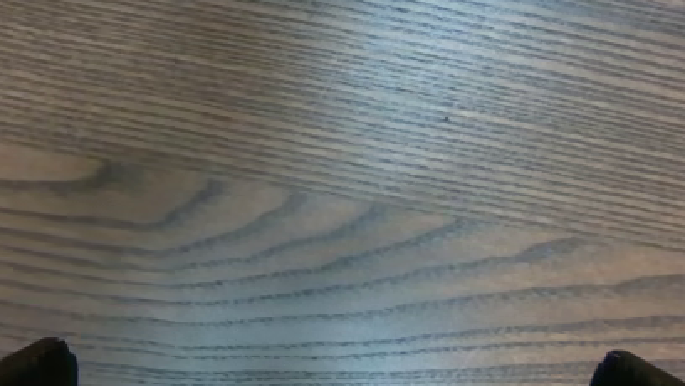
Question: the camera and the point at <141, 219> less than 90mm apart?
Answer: nope

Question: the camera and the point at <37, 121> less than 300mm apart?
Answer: yep

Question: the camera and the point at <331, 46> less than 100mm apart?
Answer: nope

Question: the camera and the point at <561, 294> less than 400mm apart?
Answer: yep

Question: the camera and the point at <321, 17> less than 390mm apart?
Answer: yep

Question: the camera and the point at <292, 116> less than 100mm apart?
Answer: nope

